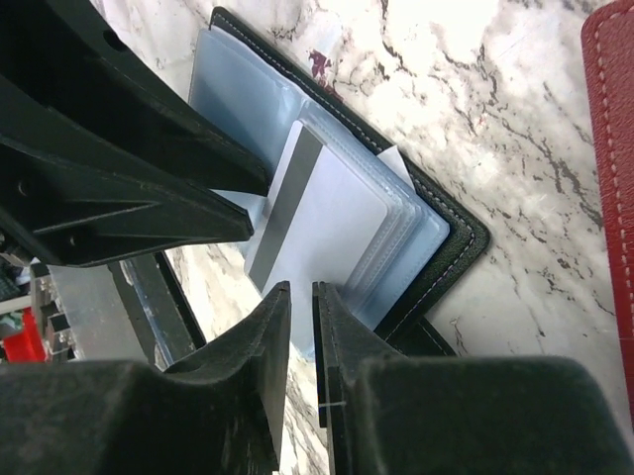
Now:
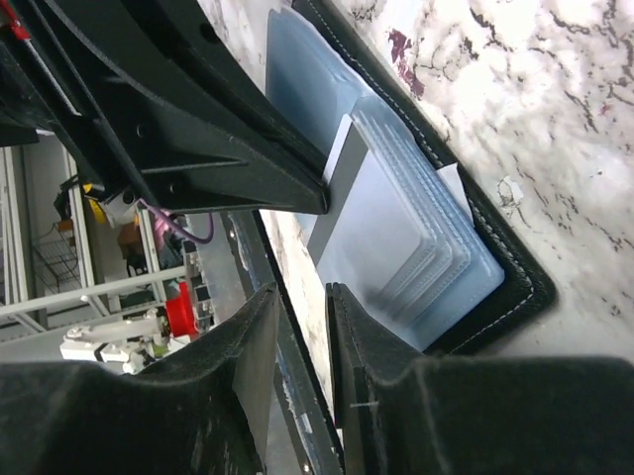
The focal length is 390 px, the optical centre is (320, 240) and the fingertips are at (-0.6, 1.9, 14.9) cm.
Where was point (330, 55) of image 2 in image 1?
[267, 67]
